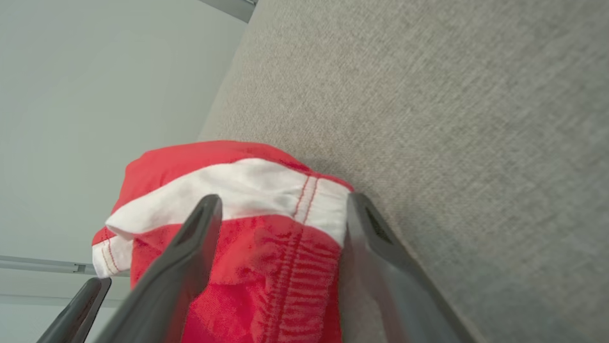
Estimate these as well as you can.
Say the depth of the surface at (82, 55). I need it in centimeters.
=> The camera is 57 cm from the surface at (82, 55).
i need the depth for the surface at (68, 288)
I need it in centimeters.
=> About 92 cm.
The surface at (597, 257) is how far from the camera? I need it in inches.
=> Roughly 3 in from the viewpoint.
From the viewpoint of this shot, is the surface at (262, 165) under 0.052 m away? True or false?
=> false
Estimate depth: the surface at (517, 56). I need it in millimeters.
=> 90 mm from the camera.
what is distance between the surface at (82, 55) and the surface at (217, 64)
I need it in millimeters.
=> It comes to 263 mm.
